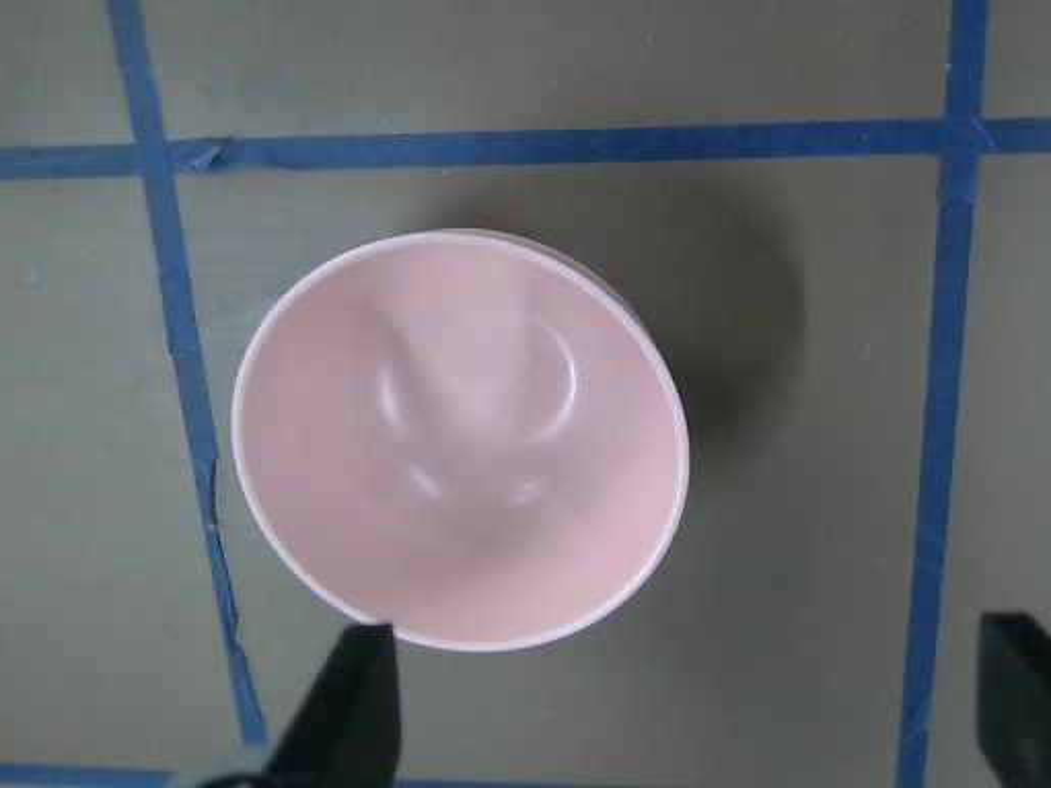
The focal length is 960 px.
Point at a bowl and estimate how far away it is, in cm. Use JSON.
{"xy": [459, 439], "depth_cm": 29.9}
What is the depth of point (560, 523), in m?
0.291
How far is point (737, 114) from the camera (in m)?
0.265
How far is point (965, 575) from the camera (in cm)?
30.4
